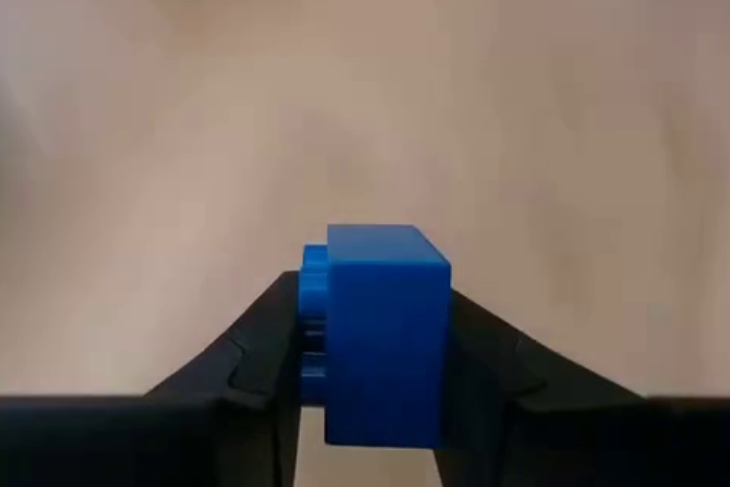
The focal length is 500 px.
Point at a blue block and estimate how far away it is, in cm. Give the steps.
Position in the image: (386, 265)
Opposite edges: (326, 334), (445, 337)
Size in pixels = √((445 − 326)² + (337 − 334)²) = 119 px
Actual size ≈ 1.9 cm
Depth = focal length × actual size / size in pixels = 500 × 1.9 / 119 = 8.0 cm
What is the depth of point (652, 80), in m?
0.220
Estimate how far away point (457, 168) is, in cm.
20.9
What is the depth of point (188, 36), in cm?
22.8
